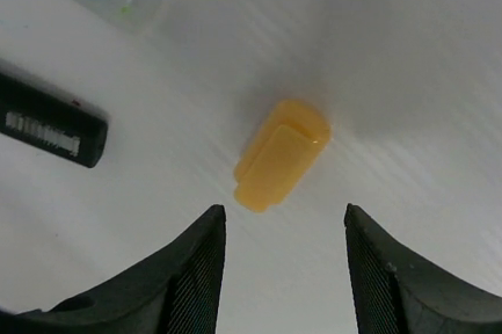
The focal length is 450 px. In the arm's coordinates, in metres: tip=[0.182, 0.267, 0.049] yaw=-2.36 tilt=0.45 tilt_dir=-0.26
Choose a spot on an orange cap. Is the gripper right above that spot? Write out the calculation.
Orange cap: at (282, 152)
Where the gripper would land: (301, 173)
Gap right in the image ≈ -0.007 m
Gap up in the image ≈ 0.008 m
Image right, in the arm's axes = (cos(yaw), sin(yaw)) = (cos(-2.36), sin(-2.36)) = (-0.710, -0.704)
Image up, in the arm's axes = (-sin(yaw), cos(yaw)) = (0.704, -0.710)
Move = gap right × image right + gap up × image up = -0.007 × (-0.710, -0.704) + 0.008 × (0.704, -0.710) = (0.011, -0.001) m
Goal = tip + move = (0.182, 0.267) + (0.011, -0.001) = (0.193, 0.266) m
Length of the move = √(0.011² + (-0.001)²) = 0.011 m
Lined up (within 0.02 m)? 0.011 < 0.02, so yes
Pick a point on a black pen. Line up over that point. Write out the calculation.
Black pen: at (20, 113)
Where the gripper would land: (301, 173)
Gap right in the image ≈ -0.117 m
Gap up in the image ≈ 0.016 m
Image right, in the arm's axes = (cos(yaw), sin(yaw)) = (cos(-2.36), sin(-2.36)) = (-0.710, -0.704)
Image up, in the arm's axes = (-sin(yaw), cos(yaw)) = (0.704, -0.710)
Move = gap right × image right + gap up × image up = -0.117 × (-0.710, -0.704) + 0.016 × (0.704, -0.710) = (0.094, 0.071) m
Goal = tip + move = (0.182, 0.267) + (0.094, 0.071) = (0.276, 0.338) m
Length of the move = √(0.094² + 0.071²) = 0.118 m
Lined up to begin with (within 0.02 m)? 0.118 ≥ 0.02, so no
